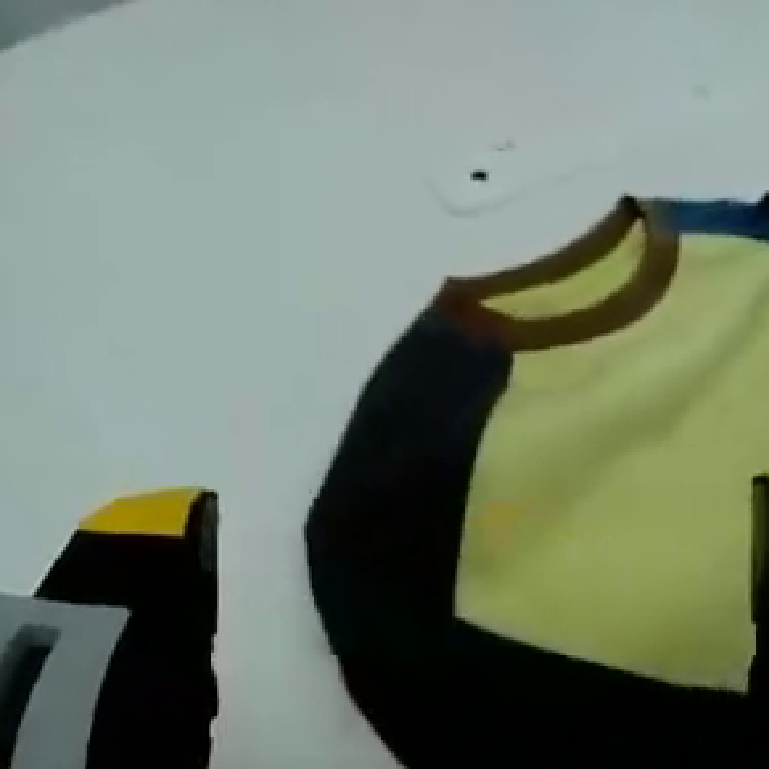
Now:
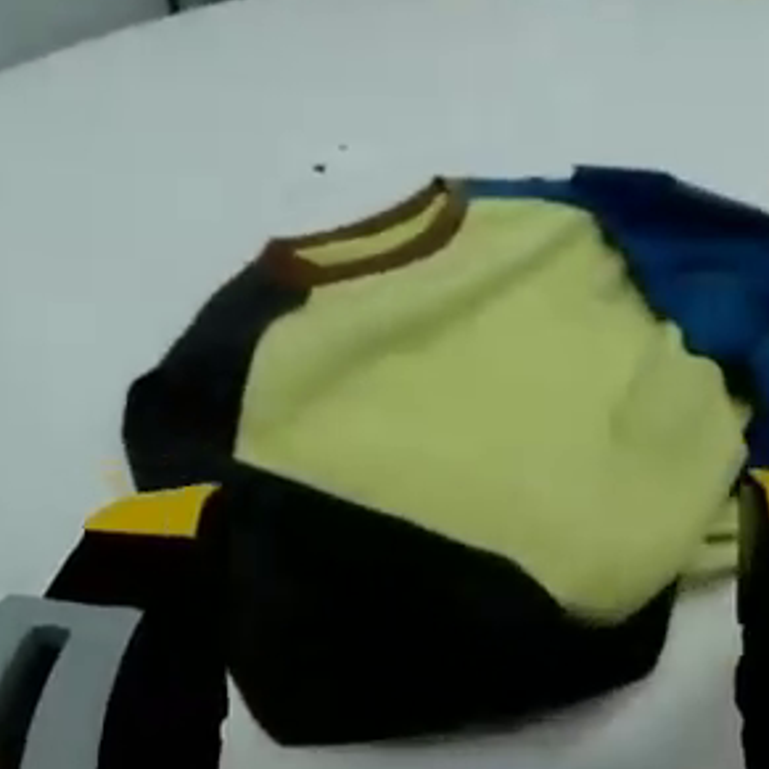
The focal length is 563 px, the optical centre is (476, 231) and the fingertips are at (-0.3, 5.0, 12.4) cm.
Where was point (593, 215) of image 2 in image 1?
out of view
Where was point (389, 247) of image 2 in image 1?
[599, 297]
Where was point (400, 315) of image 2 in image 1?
[643, 393]
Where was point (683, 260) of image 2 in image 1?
out of view
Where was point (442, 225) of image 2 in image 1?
[652, 269]
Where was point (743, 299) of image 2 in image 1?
out of view
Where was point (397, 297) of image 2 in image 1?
[639, 367]
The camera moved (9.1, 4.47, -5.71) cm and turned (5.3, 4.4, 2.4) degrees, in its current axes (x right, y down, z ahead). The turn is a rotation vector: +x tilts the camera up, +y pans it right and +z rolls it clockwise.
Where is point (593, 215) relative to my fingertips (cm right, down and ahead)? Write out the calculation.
In image 1: out of view, so can't triangulate
Estimated depth ≈ 35.2 cm
Right of the camera = (x − centre x) × depth ÷ focal length = (593 − 476) × 35.2 ÷ 563 = 7.3 cm
Down from the camera = (y − centre y) × depth ÷ focal length = (215 − 231) × 35.2 ÷ 563 = -1.0 cm
From the fingertips = (right, down, depth) − fingertips = (7.3, -1.0, 35.2) − (-0.3, 5.0, 12.4) = (7.6, -6.0, 22.8) cm
If I closed now, would that point be between the fingertips? no
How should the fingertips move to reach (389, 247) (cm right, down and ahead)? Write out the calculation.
In image 1: (599, 297)
Lens distortion: small
With the camera's turn undone = (599, 297) rotated by (-5.3, -4.4, -2.4) degrees = (560, 345)
Disparity in x = 560 − 389 = 171 px
Pixels from centre = 560 − 476 = 84 px
Depth = (focal length × move right − pixels from centre × move ahead) ÷ disparity = (563 × 9.1 − 84 × (-5.71)) ÷ 171 = (5123.3 − (-479.64)) ÷ 171 = 5602.94 ÷ 171 = 32.8 cm
Right of the camera = (x − centre x) × depth ÷ focal length = (389 − 476) × 32.8 ÷ 563 = -5.1 cm
Down from the camera = (y − centre y) × depth ÷ focal length = (247 − 231) × 32.8 ÷ 563 = 0.9 cm
From the fingertips = (right, down, depth) − fingertips = (-5.1, 0.9, 32.8) − (-0.3, 5.0, 12.4) = (-4.8, -4.1, 20.4) cm
If I closed now, would that point be between the fingertips? no
